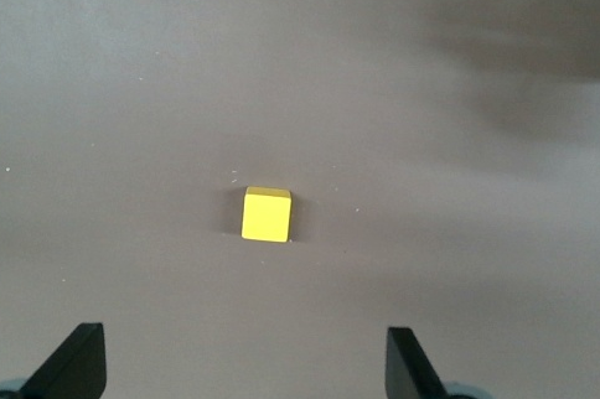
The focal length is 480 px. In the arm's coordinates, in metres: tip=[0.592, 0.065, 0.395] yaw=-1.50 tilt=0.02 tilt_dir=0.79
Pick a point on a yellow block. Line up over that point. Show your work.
Yellow block: at (267, 206)
Where the gripper would land: (273, 180)
Offset right in the image: about -0.007 m
Offset up in the image: about -0.022 m
Image right, in the arm's axes = (cos(yaw), sin(yaw)) = (cos(-1.50), sin(-1.50)) = (0.071, -0.997)
Image up, in the arm's axes = (-sin(yaw), cos(yaw)) = (0.997, 0.071)
Move = offset right * image right + offset up * image up = -0.007 * (0.071, -0.997) + (-0.022) * (0.997, 0.071) = (-0.022, 0.005) m
New position = tip + move = (0.592, 0.065) + (-0.022, 0.005) = (0.570, 0.070) m
Distance to move = sqrt((-0.022)^2 + 0.005^2) = 0.023 m
Lined up before the move (within 0.02 m)? 0.023 >= 0.02, so no
